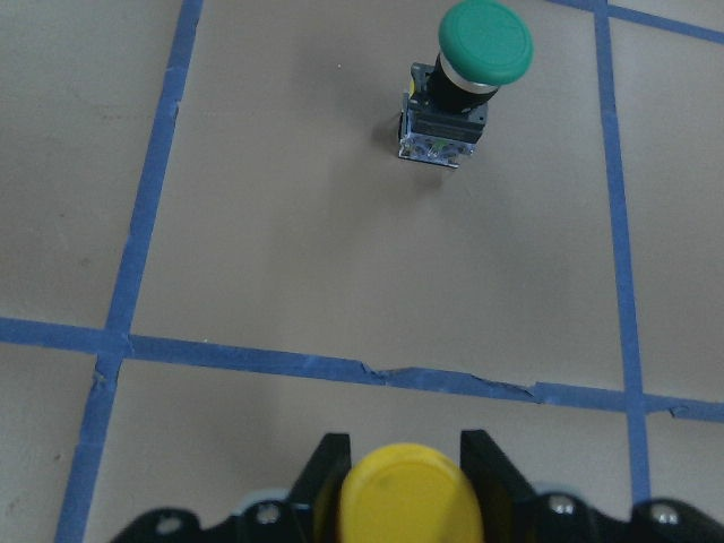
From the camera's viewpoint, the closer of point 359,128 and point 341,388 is point 341,388.
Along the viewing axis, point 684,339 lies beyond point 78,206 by 36 millimetres.
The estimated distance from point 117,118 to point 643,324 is 275 millimetres.
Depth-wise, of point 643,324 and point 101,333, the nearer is point 101,333.
